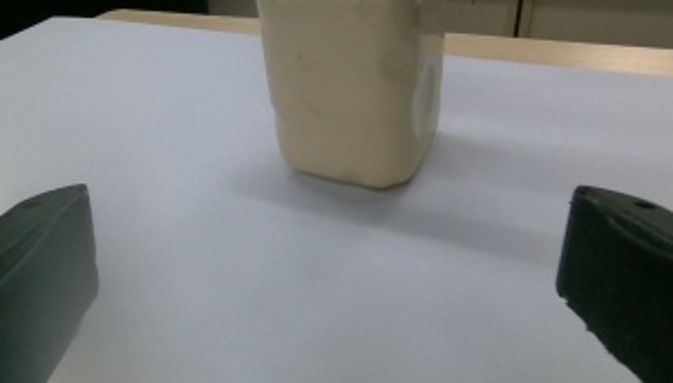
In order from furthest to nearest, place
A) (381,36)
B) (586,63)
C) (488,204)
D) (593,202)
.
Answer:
(586,63), (488,204), (381,36), (593,202)

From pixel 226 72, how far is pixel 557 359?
33.3 centimetres

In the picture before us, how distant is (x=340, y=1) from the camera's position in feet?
0.689

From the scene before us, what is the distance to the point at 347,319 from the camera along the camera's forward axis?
0.689ft

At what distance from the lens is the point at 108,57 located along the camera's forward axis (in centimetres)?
47.3

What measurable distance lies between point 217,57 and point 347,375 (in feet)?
1.134

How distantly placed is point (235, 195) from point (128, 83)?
214 mm

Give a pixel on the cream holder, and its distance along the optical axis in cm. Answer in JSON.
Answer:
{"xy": [356, 70], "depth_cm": 22.7}

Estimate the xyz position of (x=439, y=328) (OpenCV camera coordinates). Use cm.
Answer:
(4.1, 5.5, 20.5)

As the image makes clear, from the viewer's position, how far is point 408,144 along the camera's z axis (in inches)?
10.11

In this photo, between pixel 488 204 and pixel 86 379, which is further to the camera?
pixel 488 204

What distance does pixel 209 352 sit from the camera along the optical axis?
0.199m

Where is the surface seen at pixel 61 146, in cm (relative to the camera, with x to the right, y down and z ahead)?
(-20.5, -3.3, 34.0)

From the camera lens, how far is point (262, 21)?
0.237 m

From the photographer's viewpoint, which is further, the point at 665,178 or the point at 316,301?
the point at 665,178

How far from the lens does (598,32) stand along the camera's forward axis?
1.373 meters

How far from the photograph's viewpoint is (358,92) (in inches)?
9.22

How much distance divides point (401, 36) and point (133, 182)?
0.619 feet
